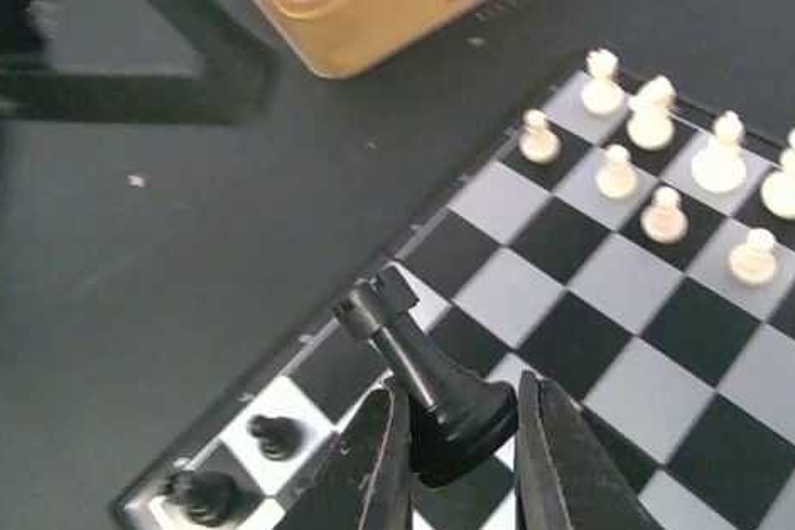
Give me the width of the black pawn @ <277, 434>, please. I need it in cm. Format: JSON
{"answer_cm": 1.8}
How distant is the black pawn @ <277, 434> from the board @ <773, 434>? I need it in cm. Format: JSON
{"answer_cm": 16.7}
